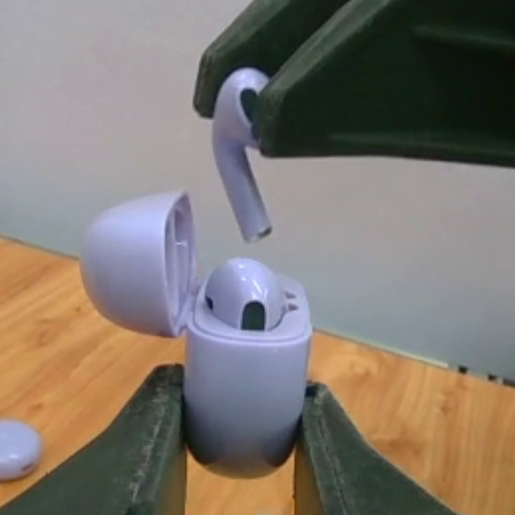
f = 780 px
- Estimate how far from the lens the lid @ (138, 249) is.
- The z-distance from the camera to the lid @ (138, 249) is 121 mm.
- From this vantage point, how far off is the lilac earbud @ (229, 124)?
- The camera sees the lilac earbud @ (229, 124) at a depth of 142 mm.
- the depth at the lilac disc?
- The camera is separated from the lilac disc by 495 mm.
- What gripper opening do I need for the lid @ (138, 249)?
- Edge to edge, the lid @ (138, 249) spans 20 mm.
